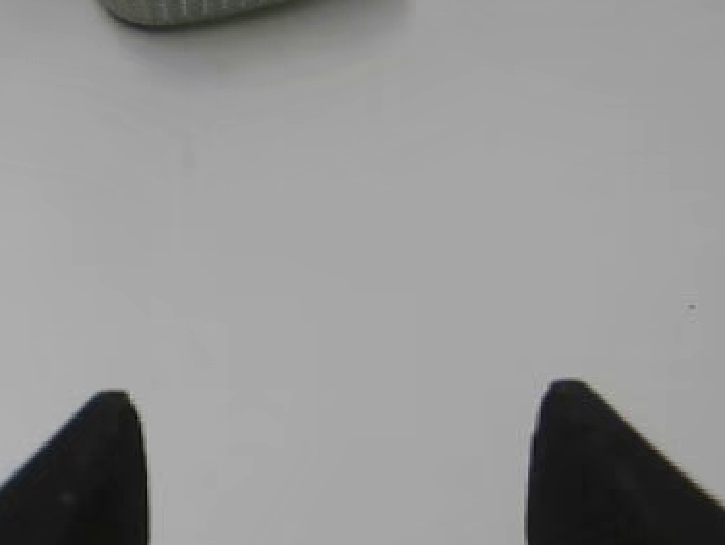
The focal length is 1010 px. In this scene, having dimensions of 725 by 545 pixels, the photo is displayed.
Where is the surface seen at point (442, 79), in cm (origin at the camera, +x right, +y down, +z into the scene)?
(3.8, -9.2, 48.2)

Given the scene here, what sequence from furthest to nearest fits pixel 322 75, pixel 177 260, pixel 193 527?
pixel 322 75
pixel 177 260
pixel 193 527

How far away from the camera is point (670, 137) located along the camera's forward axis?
46.5cm

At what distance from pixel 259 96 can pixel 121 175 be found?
0.251 feet

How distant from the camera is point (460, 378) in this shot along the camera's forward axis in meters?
0.39

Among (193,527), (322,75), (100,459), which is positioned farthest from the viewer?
(322,75)

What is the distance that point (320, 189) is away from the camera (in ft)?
1.44

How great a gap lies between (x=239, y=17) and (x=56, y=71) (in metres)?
0.09

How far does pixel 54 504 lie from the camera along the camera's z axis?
0.297ft

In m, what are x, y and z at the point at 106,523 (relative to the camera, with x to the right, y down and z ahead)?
(-0.025, 0.025, 0.101)

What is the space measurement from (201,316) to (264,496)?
80mm

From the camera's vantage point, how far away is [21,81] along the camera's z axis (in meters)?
0.47

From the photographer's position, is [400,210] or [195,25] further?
[195,25]

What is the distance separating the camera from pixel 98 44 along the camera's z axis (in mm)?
489

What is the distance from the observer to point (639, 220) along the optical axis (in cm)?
43.6

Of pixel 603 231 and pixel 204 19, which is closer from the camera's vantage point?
pixel 603 231

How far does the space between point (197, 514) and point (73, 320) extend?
9.6 cm

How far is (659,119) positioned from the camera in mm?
472

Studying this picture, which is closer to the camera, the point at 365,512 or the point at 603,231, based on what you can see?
the point at 365,512

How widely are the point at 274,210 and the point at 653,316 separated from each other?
161mm

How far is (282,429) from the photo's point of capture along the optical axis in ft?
1.22

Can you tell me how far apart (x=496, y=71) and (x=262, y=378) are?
0.20 meters

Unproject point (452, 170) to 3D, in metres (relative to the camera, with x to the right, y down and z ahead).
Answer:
(0.040, -0.045, 0.449)
